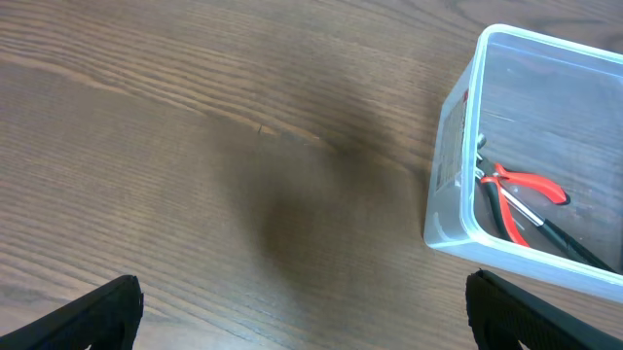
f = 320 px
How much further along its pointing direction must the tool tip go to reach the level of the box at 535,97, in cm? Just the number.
25.6

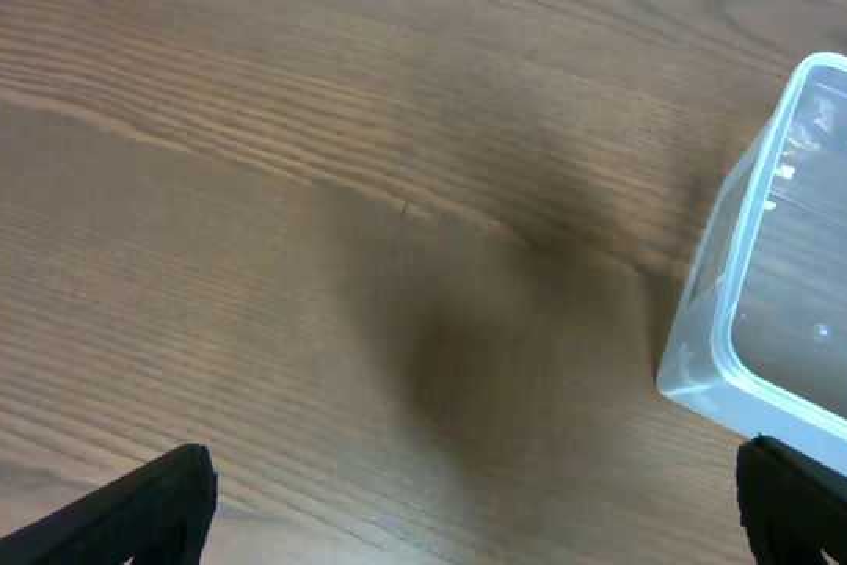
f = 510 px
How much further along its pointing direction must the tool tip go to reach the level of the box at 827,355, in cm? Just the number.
18.1

